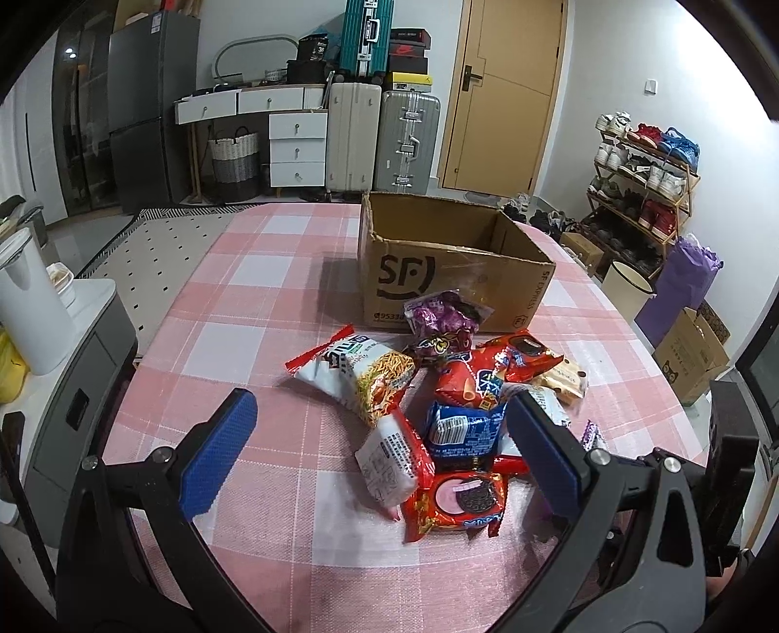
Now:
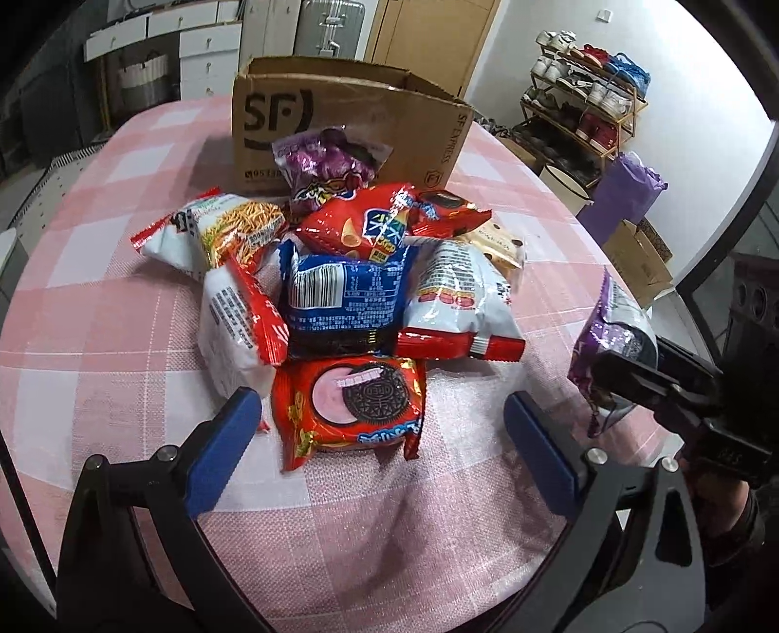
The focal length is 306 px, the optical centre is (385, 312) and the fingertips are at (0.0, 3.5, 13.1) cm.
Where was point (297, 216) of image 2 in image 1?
[420, 361]
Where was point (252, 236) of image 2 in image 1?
[394, 381]
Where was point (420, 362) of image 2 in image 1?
[505, 476]
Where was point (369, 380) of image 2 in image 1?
[473, 487]
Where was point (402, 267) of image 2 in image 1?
[502, 417]
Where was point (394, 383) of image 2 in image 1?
[488, 490]
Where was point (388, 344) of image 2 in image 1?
[486, 465]
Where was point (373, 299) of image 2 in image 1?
[483, 438]
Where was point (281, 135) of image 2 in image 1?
[408, 291]
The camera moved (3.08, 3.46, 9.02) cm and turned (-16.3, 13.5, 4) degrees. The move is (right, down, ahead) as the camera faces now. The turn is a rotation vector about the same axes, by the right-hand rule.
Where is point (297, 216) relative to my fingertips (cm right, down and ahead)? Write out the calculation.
Match in image 1: (420, 361)
Lens distortion: too large to triangulate
Depth by eye ≈ 22.8 cm
Right of the camera ≈ -7.0 cm
Down from the camera ≈ -7.6 cm
Offset = (right, down, depth) − fingertips = (-7.0, -7.6, 22.8) − (0.0, 3.5, 13.1) = (-7.0, -11.1, 9.7) cm
Between the fingers? no
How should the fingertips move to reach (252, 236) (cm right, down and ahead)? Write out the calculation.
Match in image 1: (394, 381)
Lens distortion: too large to triangulate
Depth by eye ≈ 17.7 cm
Right of the camera ≈ -8.4 cm
Down from the camera ≈ -4.8 cm
Offset = (right, down, depth) − fingertips = (-8.4, -4.8, 17.7) − (0.0, 3.5, 13.1) = (-8.4, -8.3, 4.6) cm
Between the fingers? no
